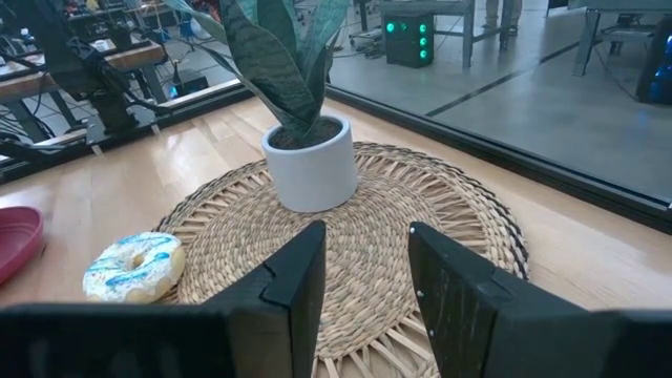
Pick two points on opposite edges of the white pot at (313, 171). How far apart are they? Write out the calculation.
Physical span: about 9.1 cm
Edges: (270, 174), (354, 156)
Span in the image = sqrt((354 - 270)^2 + (174 - 156)^2) = 86 px
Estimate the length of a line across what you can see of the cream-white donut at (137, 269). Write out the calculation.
Physical span: about 7.9 cm
Edges: (90, 267), (183, 267)
Span in the image = 183 - 90 = 93 px
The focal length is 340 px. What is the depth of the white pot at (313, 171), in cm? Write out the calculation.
Distance from the camera = focal length * physical span / span in the image = 340 * 9.1 / 86 = 36.0 cm
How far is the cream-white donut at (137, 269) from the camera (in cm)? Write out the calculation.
Distance from the camera = focal length * physical span / span in the image = 340 * 7.9 / 93 = 28.9 cm
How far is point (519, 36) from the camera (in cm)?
337.2
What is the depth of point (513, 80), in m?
2.48
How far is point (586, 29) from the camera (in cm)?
226.4
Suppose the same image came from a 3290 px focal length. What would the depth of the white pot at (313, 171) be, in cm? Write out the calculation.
Distance from the camera = focal length * physical span / span in the image = 3290 * 9.1 / 86 = 348.1 cm
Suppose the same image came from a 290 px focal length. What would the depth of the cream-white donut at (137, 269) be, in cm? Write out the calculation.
Distance from the camera = focal length * physical span / span in the image = 290 * 7.9 / 93 = 24.6 cm
